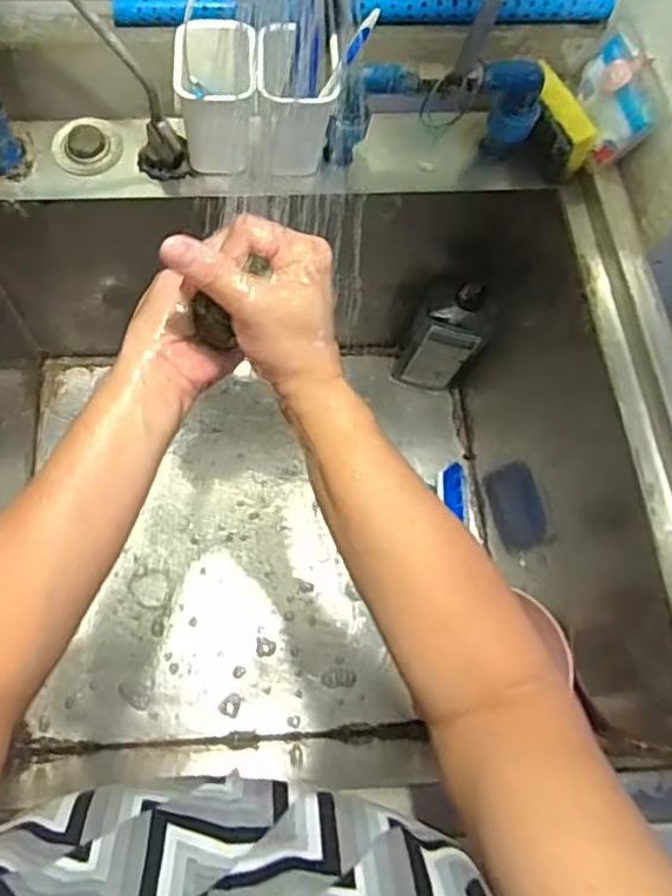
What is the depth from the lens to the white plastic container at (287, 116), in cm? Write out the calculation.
Opposite edges: (295, 25), (285, 181)
Physical size across the view ≈ 14.5 cm
Size in pixels = √((295 - 285)² + (181 - 25)²) = 156 px
Focal length ≈ 690 px
Depth = focal length × physical size / size in pixels = 690 × 14.5 / 156 = 64.1 cm
